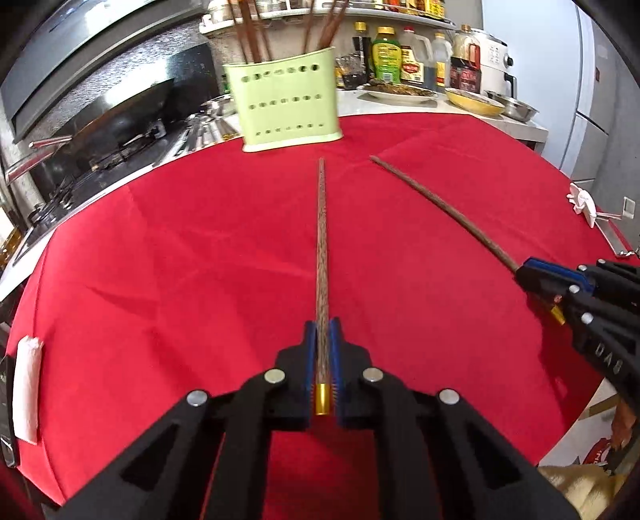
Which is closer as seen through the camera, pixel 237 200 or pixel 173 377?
pixel 173 377

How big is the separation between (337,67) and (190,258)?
77.6 centimetres

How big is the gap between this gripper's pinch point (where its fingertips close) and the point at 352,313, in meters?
0.023

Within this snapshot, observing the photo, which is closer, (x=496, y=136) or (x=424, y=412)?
(x=424, y=412)

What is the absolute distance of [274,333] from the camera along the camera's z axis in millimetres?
136

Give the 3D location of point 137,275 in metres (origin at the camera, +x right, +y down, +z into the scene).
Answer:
(-0.164, 0.005, 0.178)

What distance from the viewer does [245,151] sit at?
0.315 metres

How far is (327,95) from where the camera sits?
258mm

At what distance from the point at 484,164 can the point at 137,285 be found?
1.348 ft

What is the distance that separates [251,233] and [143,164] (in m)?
0.401

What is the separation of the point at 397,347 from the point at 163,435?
0.376ft

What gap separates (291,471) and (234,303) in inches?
4.15

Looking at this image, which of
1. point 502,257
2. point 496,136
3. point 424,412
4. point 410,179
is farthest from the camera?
point 496,136

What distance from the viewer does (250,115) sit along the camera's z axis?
10.61 inches

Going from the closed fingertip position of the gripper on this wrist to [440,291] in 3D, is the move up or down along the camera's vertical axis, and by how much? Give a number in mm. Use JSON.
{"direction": "up", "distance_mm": 21}

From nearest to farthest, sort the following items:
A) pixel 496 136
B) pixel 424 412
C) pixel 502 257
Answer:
pixel 424 412 < pixel 502 257 < pixel 496 136

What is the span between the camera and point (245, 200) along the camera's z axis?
0.228 meters

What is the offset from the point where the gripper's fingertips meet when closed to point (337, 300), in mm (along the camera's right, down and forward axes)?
(11, -16, 15)

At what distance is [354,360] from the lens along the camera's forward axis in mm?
90

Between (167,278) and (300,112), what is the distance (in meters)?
0.255

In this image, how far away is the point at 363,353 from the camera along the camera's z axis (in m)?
0.094

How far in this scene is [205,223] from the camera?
211mm

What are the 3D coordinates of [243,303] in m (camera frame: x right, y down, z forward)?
(-0.048, 0.022, 0.150)

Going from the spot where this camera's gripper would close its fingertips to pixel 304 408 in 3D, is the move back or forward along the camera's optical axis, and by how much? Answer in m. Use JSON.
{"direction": "back", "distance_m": 0.063}

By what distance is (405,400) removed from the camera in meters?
0.064

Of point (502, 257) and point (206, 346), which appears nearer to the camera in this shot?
point (206, 346)

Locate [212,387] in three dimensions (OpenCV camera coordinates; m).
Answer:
(-0.059, 0.065, 0.116)
